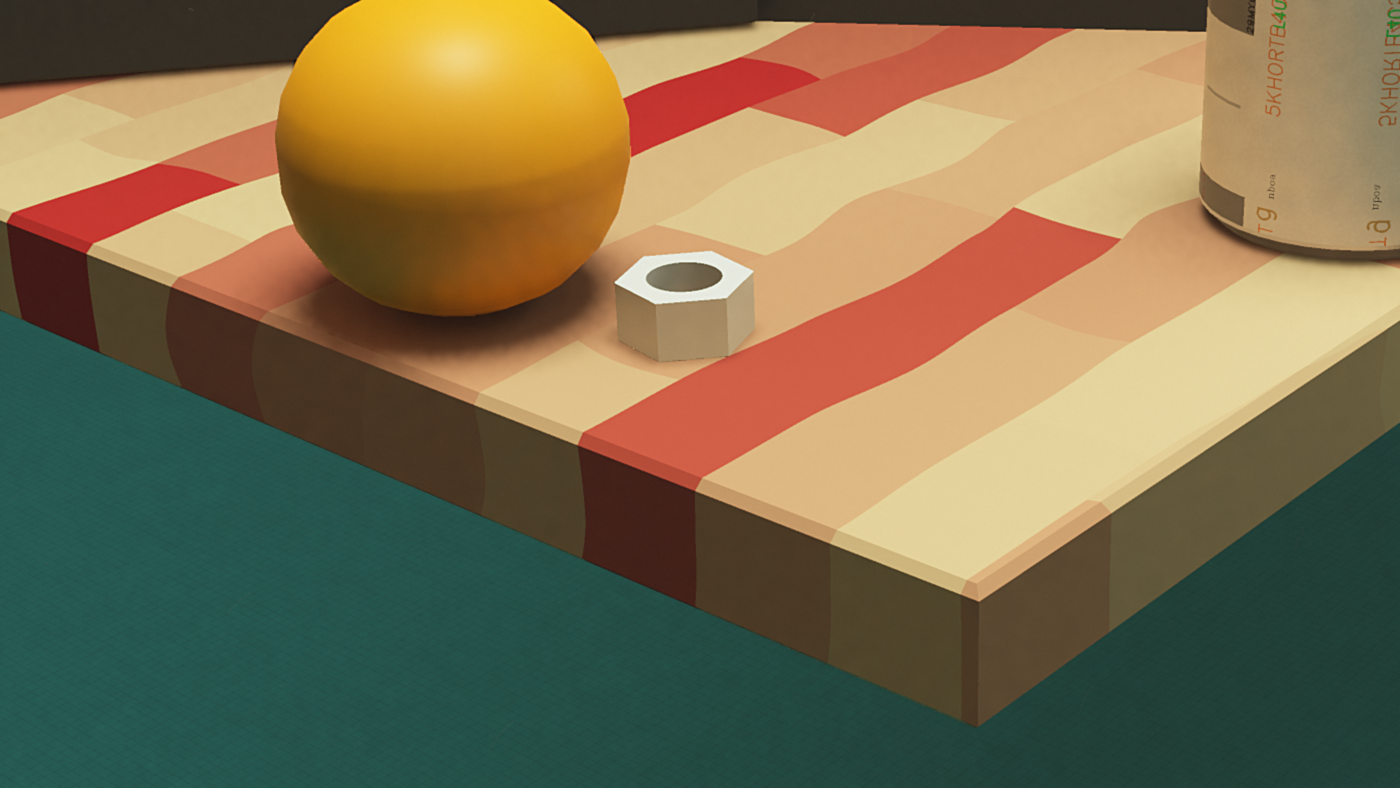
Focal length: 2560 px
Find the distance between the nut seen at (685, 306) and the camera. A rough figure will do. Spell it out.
fifty-three centimetres
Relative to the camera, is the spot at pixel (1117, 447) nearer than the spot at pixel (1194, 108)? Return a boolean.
true
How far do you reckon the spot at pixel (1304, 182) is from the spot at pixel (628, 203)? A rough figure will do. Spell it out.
sixteen centimetres
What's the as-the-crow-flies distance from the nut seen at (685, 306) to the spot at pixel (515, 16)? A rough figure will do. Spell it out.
seven centimetres
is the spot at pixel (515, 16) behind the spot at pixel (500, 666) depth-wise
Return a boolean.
false
